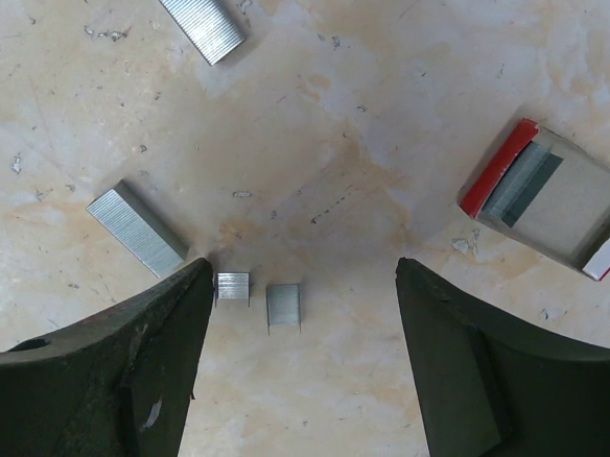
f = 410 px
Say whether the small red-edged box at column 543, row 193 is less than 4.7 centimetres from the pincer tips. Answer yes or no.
no
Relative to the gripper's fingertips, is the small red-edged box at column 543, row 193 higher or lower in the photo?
higher
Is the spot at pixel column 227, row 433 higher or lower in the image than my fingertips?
lower
